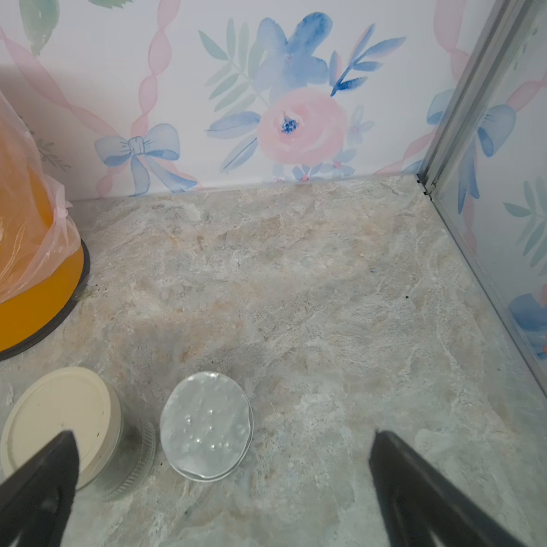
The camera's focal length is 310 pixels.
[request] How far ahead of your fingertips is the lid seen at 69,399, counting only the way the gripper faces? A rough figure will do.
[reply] 10cm
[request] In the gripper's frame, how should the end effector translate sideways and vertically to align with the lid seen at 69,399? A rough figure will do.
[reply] left by 12cm; down by 9cm
